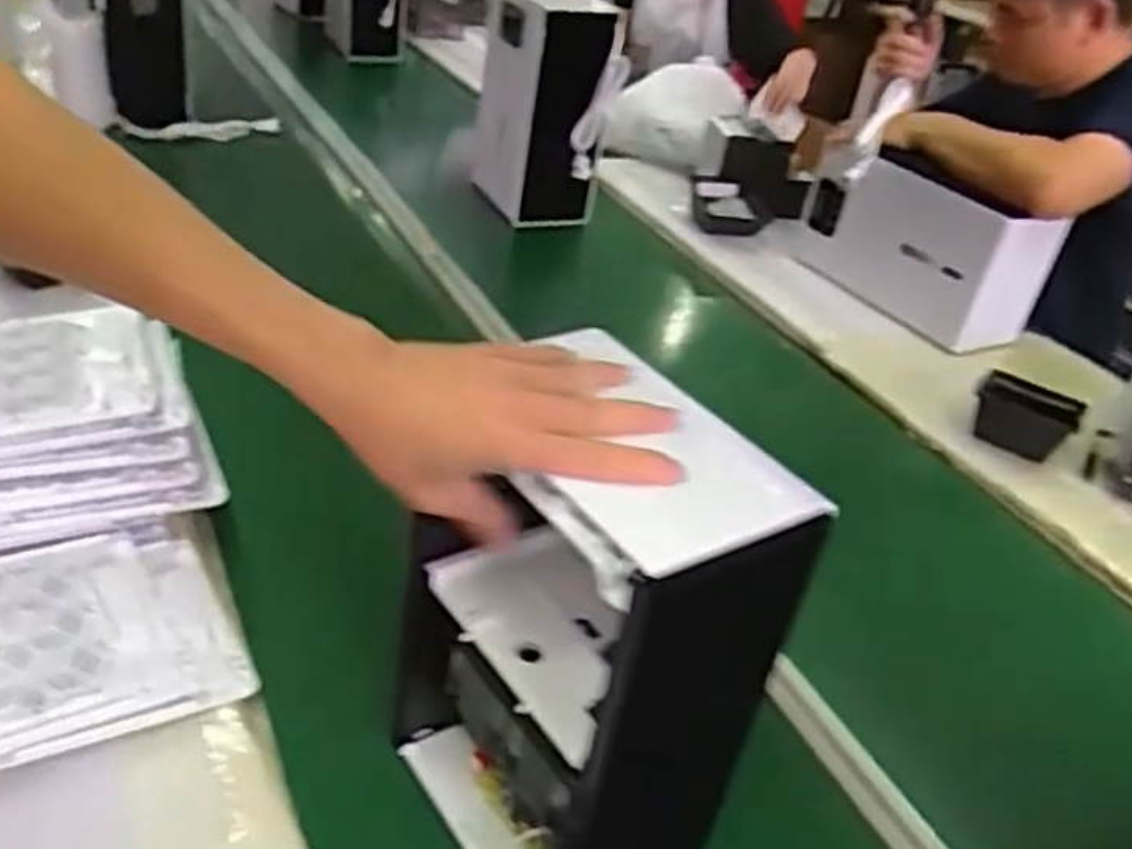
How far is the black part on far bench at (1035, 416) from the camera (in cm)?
122.3
